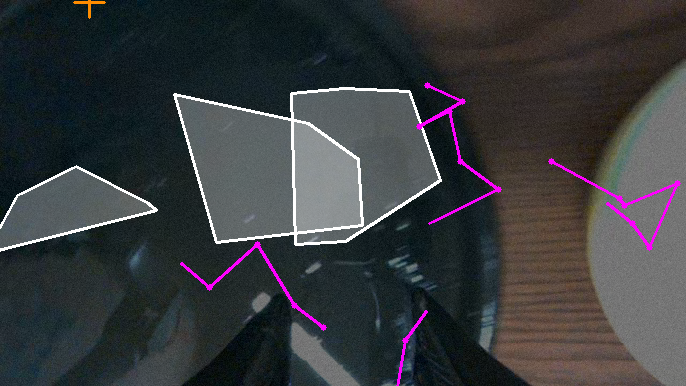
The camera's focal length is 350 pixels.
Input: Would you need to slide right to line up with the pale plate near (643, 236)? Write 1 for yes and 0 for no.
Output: 1
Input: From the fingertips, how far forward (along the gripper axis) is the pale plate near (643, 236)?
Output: about 2.9 in
